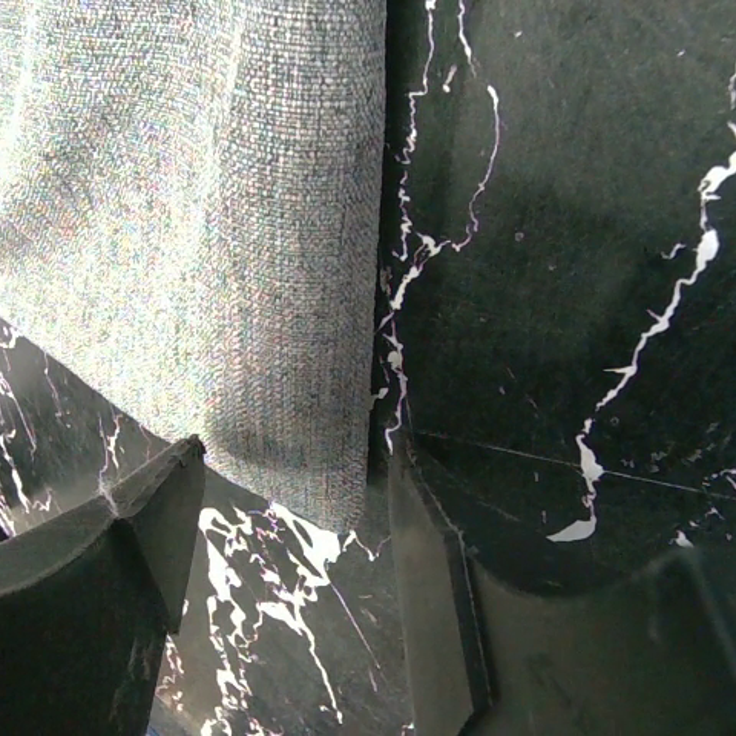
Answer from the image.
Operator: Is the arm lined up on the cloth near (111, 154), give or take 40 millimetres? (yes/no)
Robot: No
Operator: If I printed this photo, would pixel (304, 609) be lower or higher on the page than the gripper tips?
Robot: Lower
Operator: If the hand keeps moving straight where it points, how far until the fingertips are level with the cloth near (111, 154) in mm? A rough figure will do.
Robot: 60
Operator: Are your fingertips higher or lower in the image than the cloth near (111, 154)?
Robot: Lower
